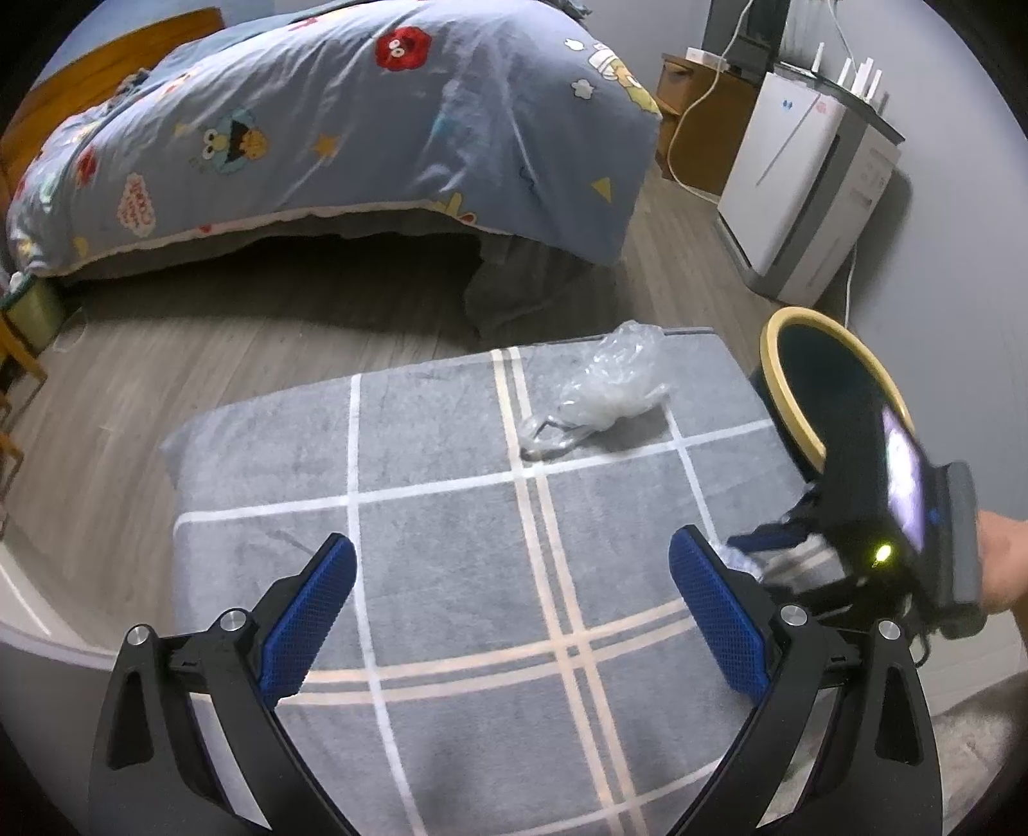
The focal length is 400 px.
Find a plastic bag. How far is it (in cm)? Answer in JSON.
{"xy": [611, 385], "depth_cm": 26.8}
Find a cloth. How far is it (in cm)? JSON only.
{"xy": [449, 547], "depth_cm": 24.1}
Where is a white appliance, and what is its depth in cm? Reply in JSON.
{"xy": [802, 192], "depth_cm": 57.7}
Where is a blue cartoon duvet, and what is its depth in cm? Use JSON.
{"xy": [353, 129], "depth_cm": 39.4}
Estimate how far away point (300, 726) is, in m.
0.16
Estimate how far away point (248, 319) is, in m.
0.62
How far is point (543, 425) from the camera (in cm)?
28.9
